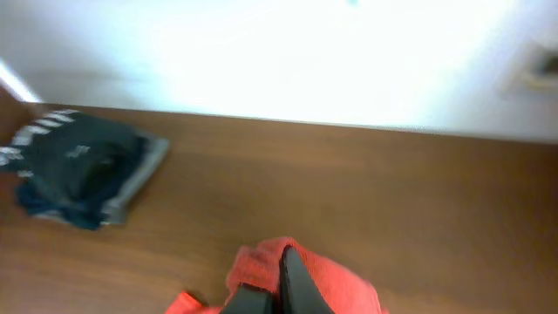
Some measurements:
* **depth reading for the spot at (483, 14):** 50.2 cm
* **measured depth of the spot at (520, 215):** 58.8 cm
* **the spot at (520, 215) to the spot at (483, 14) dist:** 41.2 cm
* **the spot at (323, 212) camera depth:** 63.4 cm
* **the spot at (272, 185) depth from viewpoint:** 69.0 cm
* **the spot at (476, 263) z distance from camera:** 53.8 cm
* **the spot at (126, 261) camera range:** 60.8 cm
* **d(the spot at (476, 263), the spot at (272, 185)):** 44.4 cm
